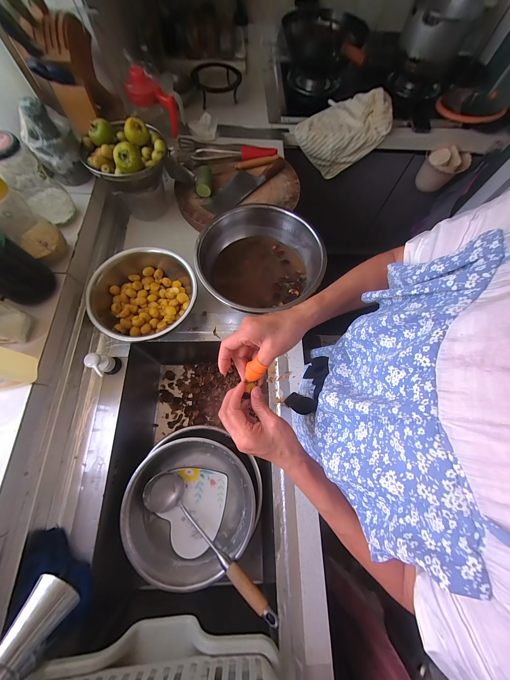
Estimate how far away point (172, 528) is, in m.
0.49
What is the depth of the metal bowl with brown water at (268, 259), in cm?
58.5
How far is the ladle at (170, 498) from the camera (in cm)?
49.7
